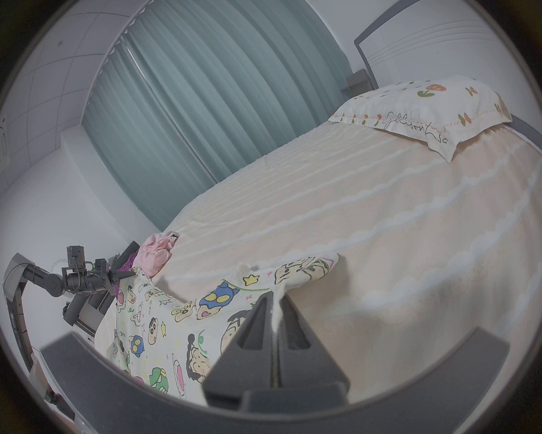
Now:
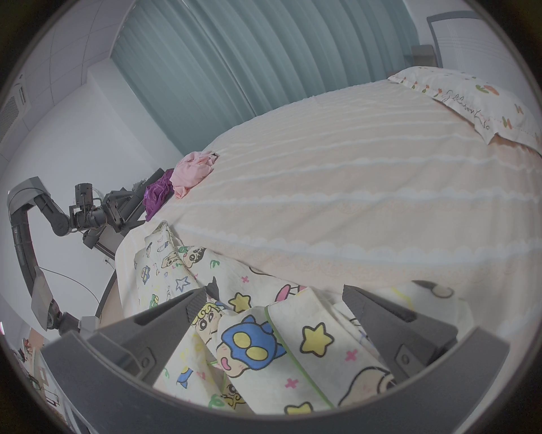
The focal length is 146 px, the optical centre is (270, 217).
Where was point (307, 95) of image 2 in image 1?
[260, 153]
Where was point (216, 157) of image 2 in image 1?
[176, 238]
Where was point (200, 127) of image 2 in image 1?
[167, 197]
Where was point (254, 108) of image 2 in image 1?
[213, 174]
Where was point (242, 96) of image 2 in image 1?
[201, 164]
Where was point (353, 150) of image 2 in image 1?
[286, 236]
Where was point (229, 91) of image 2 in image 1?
[189, 160]
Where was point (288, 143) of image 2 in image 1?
[231, 226]
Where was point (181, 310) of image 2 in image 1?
on the gripper
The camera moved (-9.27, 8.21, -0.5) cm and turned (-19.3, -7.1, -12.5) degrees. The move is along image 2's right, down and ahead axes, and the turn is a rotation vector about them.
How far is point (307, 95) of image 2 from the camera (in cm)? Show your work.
In image 1: (260, 153)
Lens distortion: too large to triangulate
Estimated depth ≈ 102.2 cm
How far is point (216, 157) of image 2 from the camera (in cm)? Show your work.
In image 1: (176, 238)
Lens distortion: too large to triangulate
Estimated depth ≈ 64.6 cm
